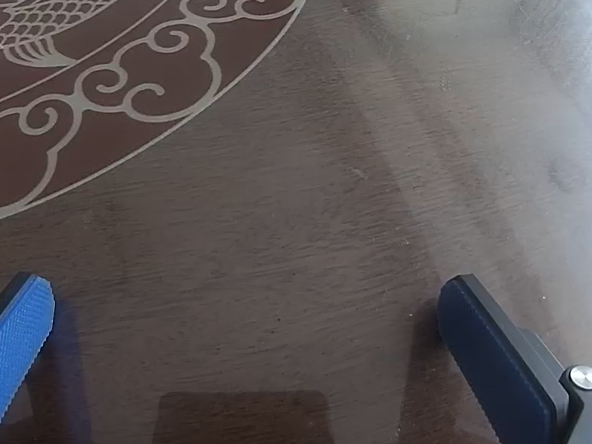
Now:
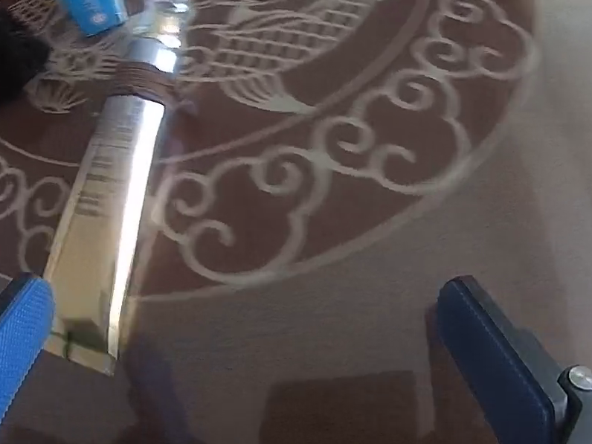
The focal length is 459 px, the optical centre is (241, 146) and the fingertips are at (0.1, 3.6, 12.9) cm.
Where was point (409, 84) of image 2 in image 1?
[168, 32]
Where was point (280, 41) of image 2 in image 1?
[59, 10]
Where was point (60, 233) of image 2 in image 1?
out of view
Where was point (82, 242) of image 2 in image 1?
out of view
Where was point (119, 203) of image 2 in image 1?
out of view
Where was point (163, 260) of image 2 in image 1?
out of view
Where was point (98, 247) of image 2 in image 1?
out of view
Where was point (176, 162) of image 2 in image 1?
out of view
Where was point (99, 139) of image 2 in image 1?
out of view
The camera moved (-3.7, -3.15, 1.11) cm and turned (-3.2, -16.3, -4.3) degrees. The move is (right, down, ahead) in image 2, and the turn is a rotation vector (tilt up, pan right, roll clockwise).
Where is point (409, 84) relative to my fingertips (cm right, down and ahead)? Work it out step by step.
In image 1: (168, 32)
Lens distortion: too large to triangulate
Depth by eye ≈ 16.1 cm
Right of the camera ≈ 6.2 cm
Down from the camera ≈ -2.3 cm
From the fingertips = (right, down, depth) − fingertips = (6.2, -2.3, 16.1) − (0.1, 3.6, 12.9) = (6.1, -5.9, 3.2) cm
Between the fingers? no
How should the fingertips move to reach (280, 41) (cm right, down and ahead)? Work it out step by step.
In image 1: (59, 10)
Lens distortion: too large to triangulate
Depth by eye ≈ 18.5 cm
Right of the camera = (x − centre x) × depth / focal length = (280 − 241) × 18.5 / 459 = 1.6 cm
Down from the camera = (y − centre y) × depth / focal length = (41 − 146) × 18.5 / 459 = -4.2 cm
From the fingertips = (right, down, depth) − fingertips = (1.6, -4.2, 18.5) − (0.1, 3.6, 12.9) = (1.5, -7.8, 5.6) cm
Between the fingers? no
